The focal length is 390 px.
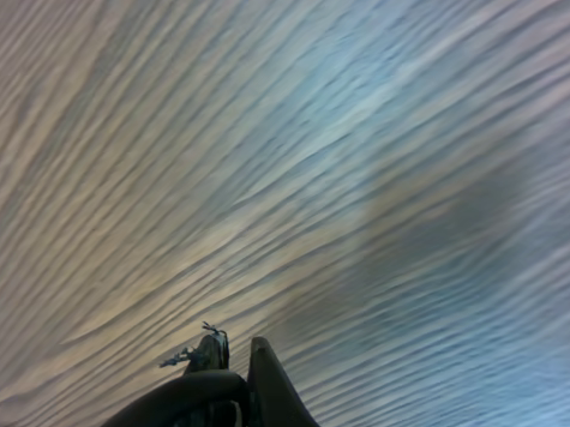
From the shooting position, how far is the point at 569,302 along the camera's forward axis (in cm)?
15.5

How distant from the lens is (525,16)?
146mm

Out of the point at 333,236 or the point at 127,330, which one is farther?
the point at 127,330

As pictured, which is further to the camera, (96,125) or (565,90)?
(96,125)

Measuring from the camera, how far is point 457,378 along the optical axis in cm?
16.8

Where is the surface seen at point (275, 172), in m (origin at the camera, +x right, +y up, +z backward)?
(-0.005, 0.018, -0.173)

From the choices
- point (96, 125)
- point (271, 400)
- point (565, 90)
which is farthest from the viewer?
point (96, 125)

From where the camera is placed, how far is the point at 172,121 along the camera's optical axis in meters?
0.181

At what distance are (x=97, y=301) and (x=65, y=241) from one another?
3.8 cm

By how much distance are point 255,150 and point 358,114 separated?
0.046m

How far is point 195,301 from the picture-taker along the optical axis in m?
0.191

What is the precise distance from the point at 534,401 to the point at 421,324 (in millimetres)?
50

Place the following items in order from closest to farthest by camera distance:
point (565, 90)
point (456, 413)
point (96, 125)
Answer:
1. point (565, 90)
2. point (456, 413)
3. point (96, 125)

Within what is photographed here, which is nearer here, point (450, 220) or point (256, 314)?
point (450, 220)

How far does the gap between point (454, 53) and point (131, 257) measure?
17.1 cm

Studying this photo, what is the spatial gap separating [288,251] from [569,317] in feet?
0.356

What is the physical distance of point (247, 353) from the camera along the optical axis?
0.086 meters

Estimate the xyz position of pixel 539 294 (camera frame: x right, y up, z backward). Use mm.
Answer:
(96, -31, -157)

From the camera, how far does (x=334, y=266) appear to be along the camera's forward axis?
173mm

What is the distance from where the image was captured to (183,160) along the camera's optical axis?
18.2 cm

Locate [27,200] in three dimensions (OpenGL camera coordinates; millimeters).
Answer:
(-147, 7, -207)

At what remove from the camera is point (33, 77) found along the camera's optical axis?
0.641ft

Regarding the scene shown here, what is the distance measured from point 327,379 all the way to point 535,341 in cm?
8.5
